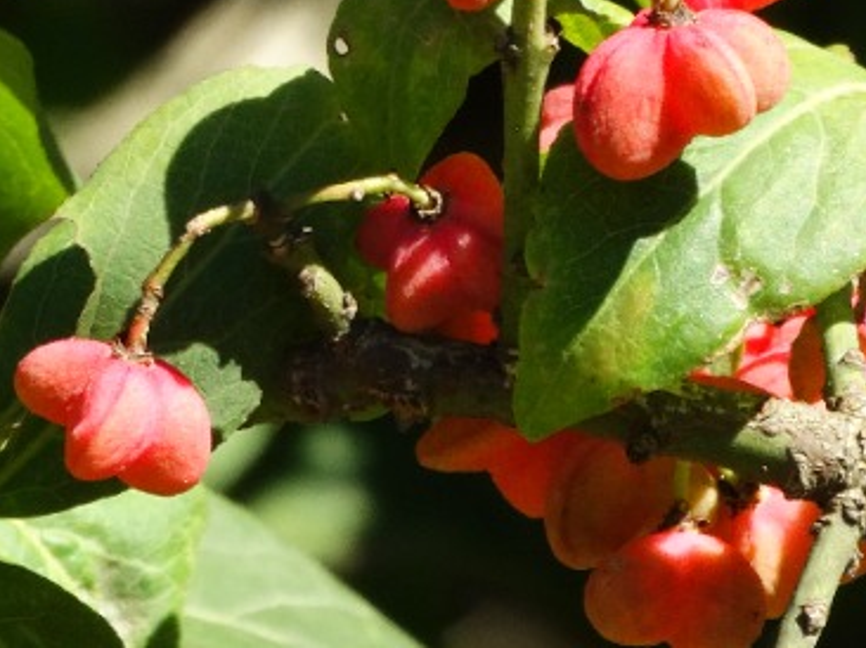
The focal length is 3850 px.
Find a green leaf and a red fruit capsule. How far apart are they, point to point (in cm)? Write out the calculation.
Green leaf: pixel (725, 235), depth: about 23.0 cm
Red fruit capsule: pixel (675, 88), depth: about 22.4 cm
Gap in the image plane: about 0.9 cm
Depth gap = 23.0 - 22.4 = 0.6 cm
Total distance = sqrt(gap in the image plane^2 + depth gap^2) = sqrt(0.9^2 + 0.6^2) = 1.1 cm
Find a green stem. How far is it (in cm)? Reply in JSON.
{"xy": [528, 74], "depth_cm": 22.8}
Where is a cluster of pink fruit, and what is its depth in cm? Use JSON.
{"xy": [670, 36], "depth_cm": 22.6}
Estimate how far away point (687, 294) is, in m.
0.23
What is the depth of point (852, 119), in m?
0.24
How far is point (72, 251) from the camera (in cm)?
25.4
